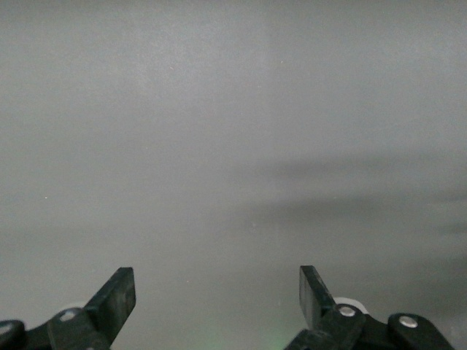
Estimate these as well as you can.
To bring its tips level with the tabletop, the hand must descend 353 mm.
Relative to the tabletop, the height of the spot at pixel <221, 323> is 0 mm.
